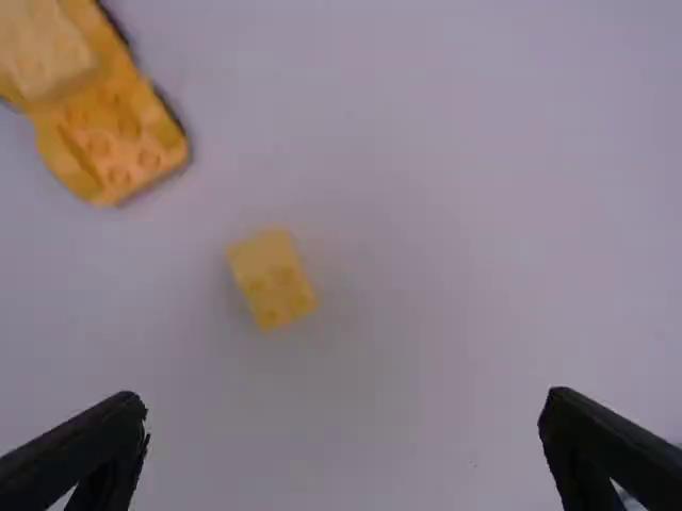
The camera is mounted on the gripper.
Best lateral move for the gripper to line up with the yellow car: left.
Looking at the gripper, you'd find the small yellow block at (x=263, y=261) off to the left in this shot.
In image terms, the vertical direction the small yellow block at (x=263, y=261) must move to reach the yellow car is up.
